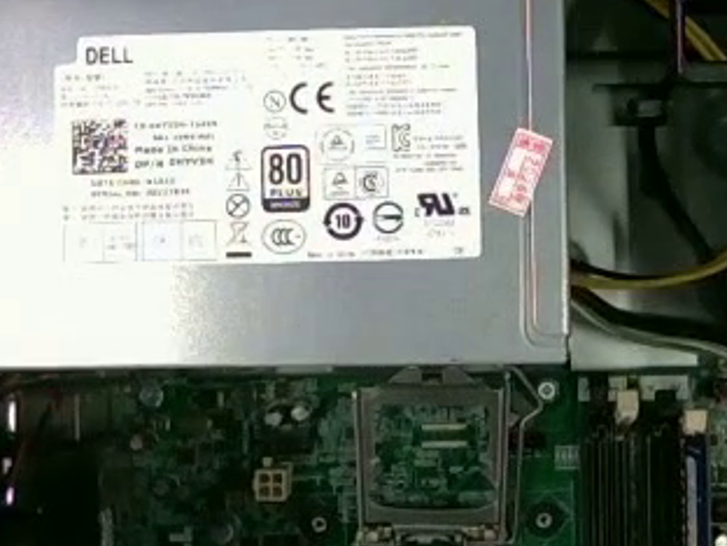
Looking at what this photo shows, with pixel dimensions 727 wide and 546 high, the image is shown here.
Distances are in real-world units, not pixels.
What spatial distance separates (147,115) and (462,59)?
0.058 metres

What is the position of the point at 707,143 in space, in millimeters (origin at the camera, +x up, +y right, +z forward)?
(45, 121, 316)

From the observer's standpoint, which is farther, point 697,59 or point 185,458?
point 185,458

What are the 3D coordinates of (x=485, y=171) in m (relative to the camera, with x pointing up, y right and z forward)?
(0.018, 0.022, 0.168)

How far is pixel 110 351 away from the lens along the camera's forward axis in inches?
6.74

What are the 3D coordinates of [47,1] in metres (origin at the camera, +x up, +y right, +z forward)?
(0.050, -0.058, 0.175)

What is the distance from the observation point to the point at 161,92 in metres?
0.173

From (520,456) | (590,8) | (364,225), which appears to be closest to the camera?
(364,225)

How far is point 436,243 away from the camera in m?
0.168

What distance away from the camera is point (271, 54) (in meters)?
0.172

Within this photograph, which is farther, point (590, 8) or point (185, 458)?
point (185, 458)

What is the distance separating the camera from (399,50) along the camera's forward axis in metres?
0.170

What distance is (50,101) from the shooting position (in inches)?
6.86

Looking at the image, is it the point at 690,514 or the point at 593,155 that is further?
the point at 593,155

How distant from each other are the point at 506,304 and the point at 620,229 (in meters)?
0.164

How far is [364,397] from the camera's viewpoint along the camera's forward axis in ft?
1.011

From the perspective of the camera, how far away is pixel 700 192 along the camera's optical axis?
1.036 ft

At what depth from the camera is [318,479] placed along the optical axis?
0.307 metres

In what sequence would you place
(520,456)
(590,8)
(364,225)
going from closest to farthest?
1. (364,225)
2. (590,8)
3. (520,456)

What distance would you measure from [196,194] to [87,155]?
0.070ft

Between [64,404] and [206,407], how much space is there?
0.154 ft

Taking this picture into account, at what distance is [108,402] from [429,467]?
0.359 feet

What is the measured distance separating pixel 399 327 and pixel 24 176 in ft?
0.243
